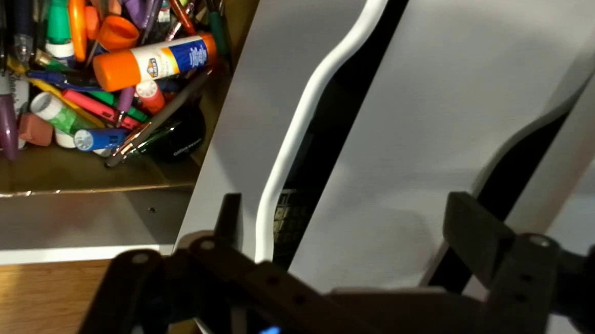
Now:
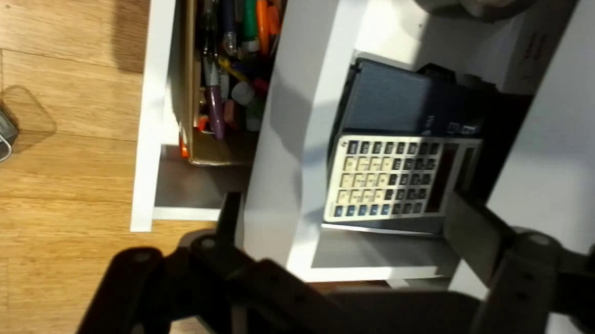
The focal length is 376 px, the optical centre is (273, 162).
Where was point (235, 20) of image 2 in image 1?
[33, 19]
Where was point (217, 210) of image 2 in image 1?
[1, 252]
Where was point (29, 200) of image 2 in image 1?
out of view
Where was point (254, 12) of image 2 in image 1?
[66, 10]
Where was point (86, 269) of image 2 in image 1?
out of view
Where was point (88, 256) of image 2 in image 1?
out of view
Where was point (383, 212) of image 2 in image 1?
hidden
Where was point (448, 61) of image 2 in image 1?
hidden
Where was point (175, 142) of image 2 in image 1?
out of view
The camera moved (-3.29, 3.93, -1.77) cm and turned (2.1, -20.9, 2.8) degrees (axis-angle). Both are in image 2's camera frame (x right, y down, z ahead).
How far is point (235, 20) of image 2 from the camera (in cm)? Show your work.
In image 1: (33, 19)
Lens distortion: small
Corrected for the turn = (33, 19) rotated by (-2.1, 20.9, -2.8) degrees = (192, 60)
Parallax in x = 192 - 235 = -43 px
Pixels from centre = 192 - 273 = -81 px
Depth = (focal length × move right - pixels from centre × move ahead) / parallax = (376 × (-3.29) - (-81) × (-1.77)) / (-43) = (-1237.04 - 143.37) / (-43) = -1380.41 / (-43) = 32.1 cm
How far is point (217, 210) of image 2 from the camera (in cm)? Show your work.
In image 1: (1, 252)
Lens distortion: small
Corrected for the turn = (1, 252) rotated by (-2.1, 20.9, -2.8) degrees = (175, 259)
Parallax in y = 259 - 210 = 49 px
Pixels from centre = 259 - 162 = 97 px
Depth = (focal length × move down - pixels from centre × move ahead) / parallax = (376 × 3.93 - 97 × (-1.77)) / 49 = (1477.68 - (-171.69)) / 49 = 1649.37 / 49 = 33.7 cm
